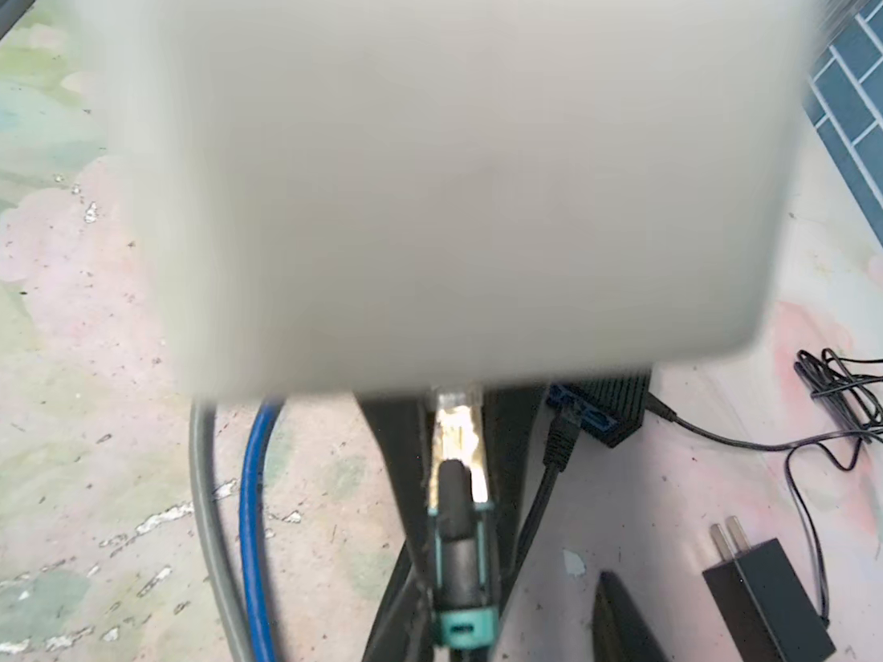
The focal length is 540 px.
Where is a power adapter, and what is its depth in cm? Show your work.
Location: (773, 622)
Opposite edges: (723, 617), (800, 581)
Size in the image = √((800 - 723)² + (617 - 581)²) = 85 px
Real size ≈ 4.0 cm
Distance from the camera = focal length × real size / size in the image = 540 × 4.0 / 85 = 25.4 cm
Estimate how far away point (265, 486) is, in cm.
21.5
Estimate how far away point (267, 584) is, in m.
0.198
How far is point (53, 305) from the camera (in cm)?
22.0
